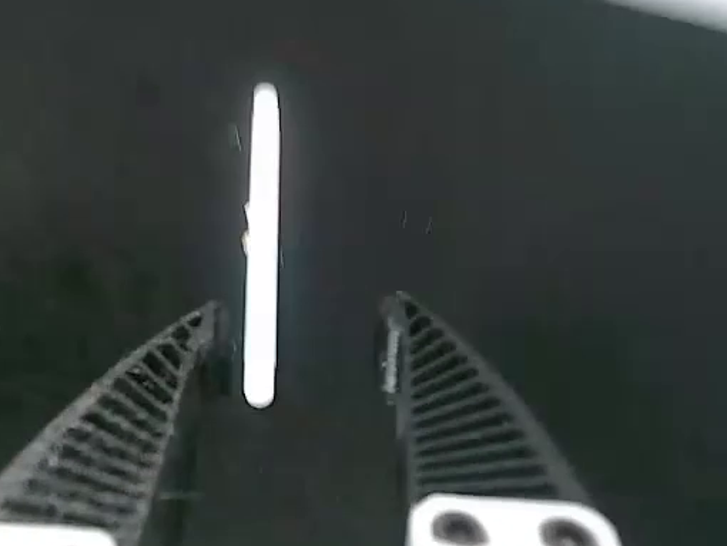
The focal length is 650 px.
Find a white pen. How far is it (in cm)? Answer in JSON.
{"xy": [263, 245], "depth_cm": 28.3}
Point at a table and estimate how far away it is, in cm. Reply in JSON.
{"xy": [580, 161], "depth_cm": 33.1}
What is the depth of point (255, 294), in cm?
27.3
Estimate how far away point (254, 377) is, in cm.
25.9
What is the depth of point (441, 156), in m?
0.318
